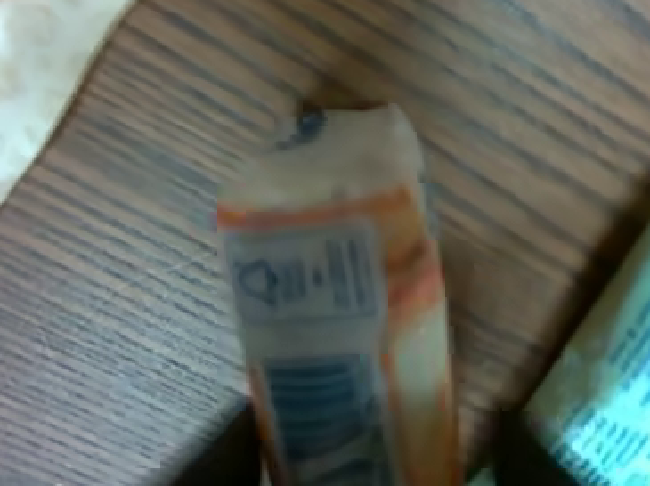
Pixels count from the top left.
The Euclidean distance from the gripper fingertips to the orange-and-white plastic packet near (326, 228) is 4 centimeters.
